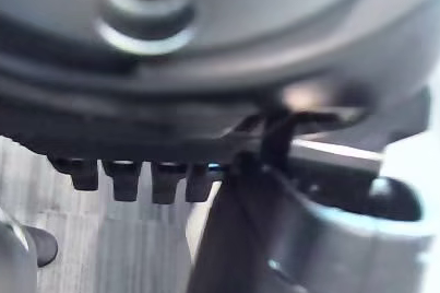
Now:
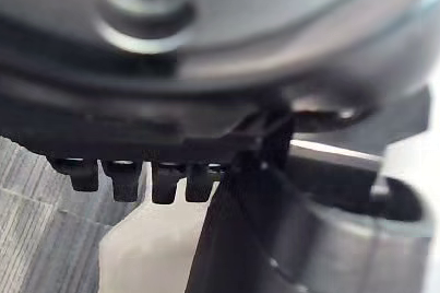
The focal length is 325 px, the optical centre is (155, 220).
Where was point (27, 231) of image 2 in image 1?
[83, 243]
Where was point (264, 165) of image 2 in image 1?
on the gripper
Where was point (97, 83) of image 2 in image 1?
on the gripper
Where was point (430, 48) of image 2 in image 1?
on the gripper
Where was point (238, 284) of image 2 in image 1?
on the gripper
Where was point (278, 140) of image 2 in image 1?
on the gripper
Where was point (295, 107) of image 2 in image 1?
on the gripper
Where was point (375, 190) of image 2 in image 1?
on the gripper
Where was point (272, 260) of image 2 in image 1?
on the gripper
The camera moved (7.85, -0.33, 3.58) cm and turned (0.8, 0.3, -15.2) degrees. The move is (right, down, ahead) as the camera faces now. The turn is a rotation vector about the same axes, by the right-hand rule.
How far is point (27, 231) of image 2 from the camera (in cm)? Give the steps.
Match in image 1: (83, 243)
Lens distortion: small
Corrected for the turn = (83, 243) rotated by (-0.8, -0.3, 15.2) degrees = (77, 228)
Disparity in x = 77 - 27 = 50 px
Pixels from centre = 77 - 155 = -78 px
Depth = (focal length · move right - pixels from centre · move ahead) / disparity = (325 · 7.85 - (-78) · 3.58) / 50 = (2551.25 - (-279.24)) / 50 = 2830.49 / 50 = 56.6 cm
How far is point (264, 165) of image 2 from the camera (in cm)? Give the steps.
Match in image 1: it moves with the camera, so can't triangulate
Depth by eye ≈ 5.6 cm
